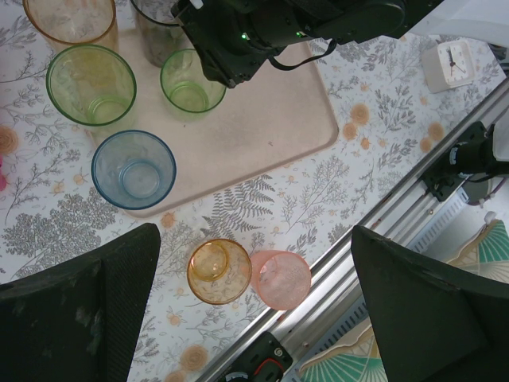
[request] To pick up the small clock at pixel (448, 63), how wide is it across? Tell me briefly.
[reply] The physical width of the small clock at pixel (448, 63) comes out to 99 millimetres.
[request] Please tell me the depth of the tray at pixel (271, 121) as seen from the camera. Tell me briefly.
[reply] The camera is separated from the tray at pixel (271, 121) by 518 millimetres.
